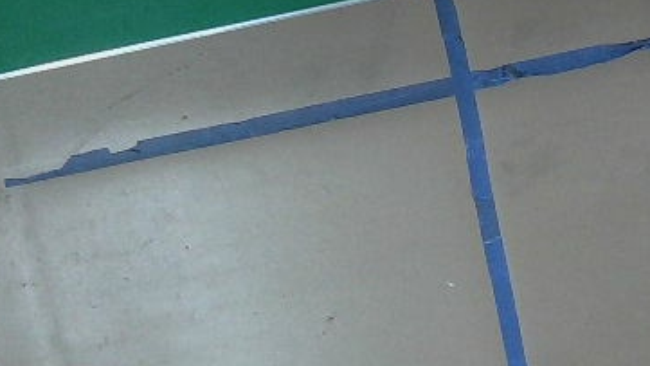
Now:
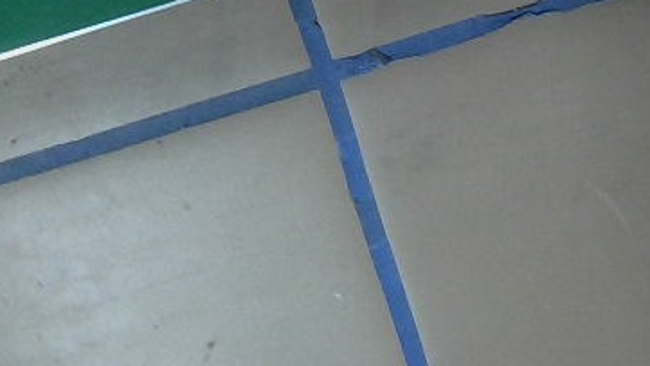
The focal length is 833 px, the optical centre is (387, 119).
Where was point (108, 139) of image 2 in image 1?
[266, 123]
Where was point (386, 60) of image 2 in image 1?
[518, 75]
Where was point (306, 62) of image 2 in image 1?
[447, 71]
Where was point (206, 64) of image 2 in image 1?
[359, 64]
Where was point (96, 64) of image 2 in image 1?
[265, 55]
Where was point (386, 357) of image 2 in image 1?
[487, 347]
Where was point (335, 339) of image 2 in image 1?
[444, 326]
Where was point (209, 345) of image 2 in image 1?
[330, 319]
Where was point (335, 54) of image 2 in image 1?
[473, 67]
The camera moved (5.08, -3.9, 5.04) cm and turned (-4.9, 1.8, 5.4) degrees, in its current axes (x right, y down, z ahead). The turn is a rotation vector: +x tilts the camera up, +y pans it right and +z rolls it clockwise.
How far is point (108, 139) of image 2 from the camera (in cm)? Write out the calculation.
Match in image 1: (266, 123)
Lens distortion: small
Corrected for the turn = (266, 123) rotated by (4.9, -1.8, -5.4) degrees = (236, 64)
Disparity in x = 236 - 108 = 128 px
Pixels from centre = 236 - 387 = -151 px
Depth = (focal length * move right - pixels from centre * move ahead) / disparity = (833 * 5.08 - (-151) * 5.04) / 128 = (4231.64 - (-761.04)) / 128 = 4992.68 / 128 = 39.0 cm
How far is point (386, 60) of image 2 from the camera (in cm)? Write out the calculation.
Match in image 1: (518, 75)
Lens distortion: small
Corrected for the turn = (518, 75) rotated by (4.9, -1.8, -5.4) degrees = (484, -7)
Disparity in x = 484 - 386 = 98 px
Pixels from centre = 484 - 387 = 97 px
Depth = (focal length * move right - pixels from centre * move ahead) / disparity = (833 * 5.08 - 97 * 5.04) / 98 = (4231.64 - 488.88) / 98 = 3742.76 / 98 = 38.2 cm
